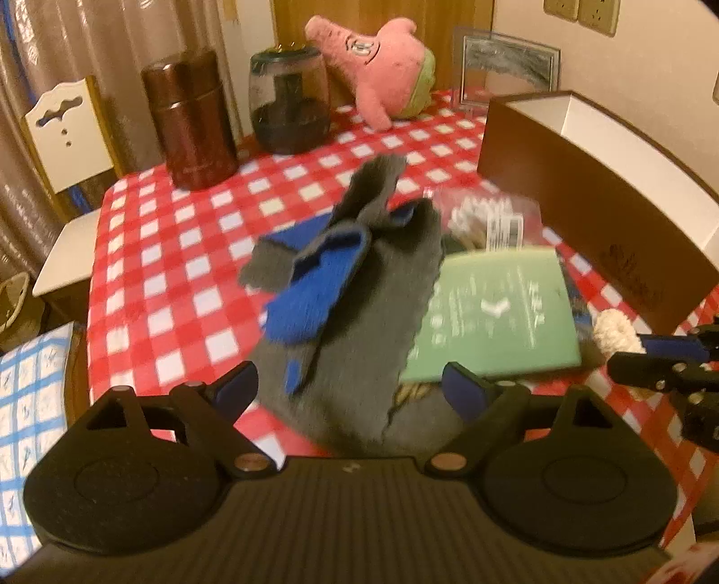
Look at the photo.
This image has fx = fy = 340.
Report the depth difference of the brown box at x=584, y=202 with respect to the grey cloth at x=359, y=324. Write numbers in words.
six centimetres
Depth to the green sock card at x=494, y=314, please. Write numbers in words.
twenty-one centimetres
How far away from the viewer does the pink star plush at x=386, y=67 sit? Write numbers in words.
forty-four centimetres
